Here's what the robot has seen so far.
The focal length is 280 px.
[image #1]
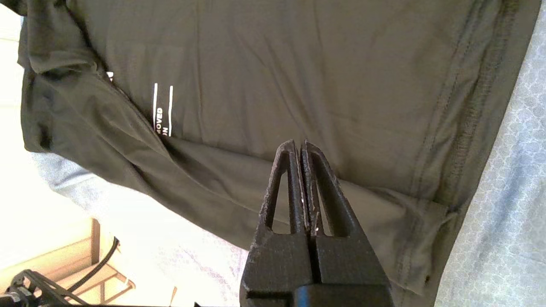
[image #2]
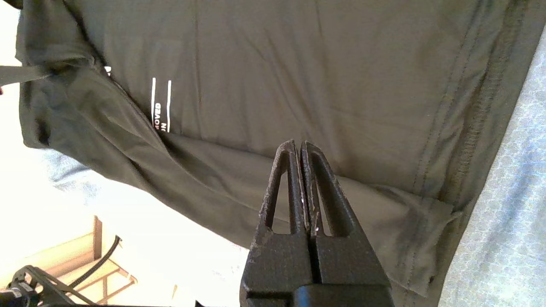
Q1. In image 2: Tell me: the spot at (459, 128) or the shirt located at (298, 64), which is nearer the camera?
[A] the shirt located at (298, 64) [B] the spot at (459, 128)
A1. B

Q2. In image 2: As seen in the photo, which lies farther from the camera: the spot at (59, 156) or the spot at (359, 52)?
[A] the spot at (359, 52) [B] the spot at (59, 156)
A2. B

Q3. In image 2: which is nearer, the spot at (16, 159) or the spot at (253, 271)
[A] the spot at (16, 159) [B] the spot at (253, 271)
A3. B

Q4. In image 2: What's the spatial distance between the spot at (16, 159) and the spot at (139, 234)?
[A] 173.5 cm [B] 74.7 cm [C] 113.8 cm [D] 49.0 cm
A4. C

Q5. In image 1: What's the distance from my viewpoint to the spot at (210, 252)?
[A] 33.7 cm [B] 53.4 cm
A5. A

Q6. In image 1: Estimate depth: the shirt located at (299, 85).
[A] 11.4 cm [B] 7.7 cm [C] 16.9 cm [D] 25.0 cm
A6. D

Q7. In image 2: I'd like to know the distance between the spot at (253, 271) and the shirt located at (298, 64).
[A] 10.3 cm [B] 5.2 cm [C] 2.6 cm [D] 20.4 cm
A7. D

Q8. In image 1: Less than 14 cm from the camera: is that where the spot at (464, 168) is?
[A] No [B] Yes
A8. A

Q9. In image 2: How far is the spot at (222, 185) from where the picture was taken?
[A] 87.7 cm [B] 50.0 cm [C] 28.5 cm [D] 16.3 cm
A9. C

